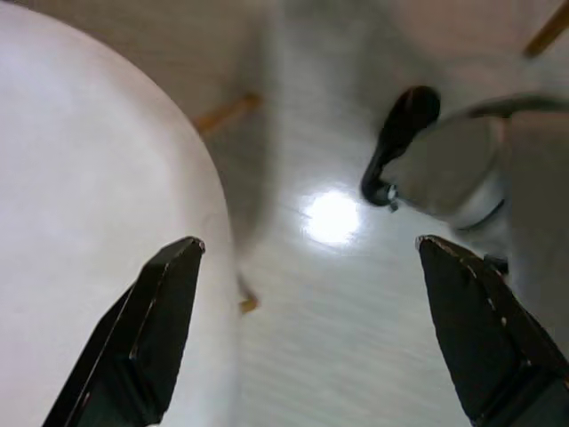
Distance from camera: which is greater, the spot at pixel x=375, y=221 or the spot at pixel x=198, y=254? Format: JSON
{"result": "spot at pixel x=375, y=221"}
